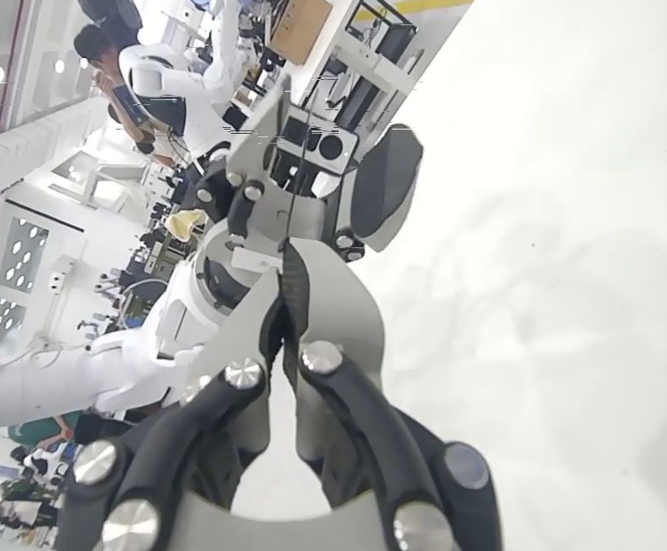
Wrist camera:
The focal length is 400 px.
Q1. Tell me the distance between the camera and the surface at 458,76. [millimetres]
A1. 455 mm

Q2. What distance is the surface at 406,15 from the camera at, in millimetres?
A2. 2394 mm

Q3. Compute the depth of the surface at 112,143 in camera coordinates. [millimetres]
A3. 5136 mm

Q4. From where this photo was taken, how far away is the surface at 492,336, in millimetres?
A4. 278 mm

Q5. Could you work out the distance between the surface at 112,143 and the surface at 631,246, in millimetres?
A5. 6262 mm

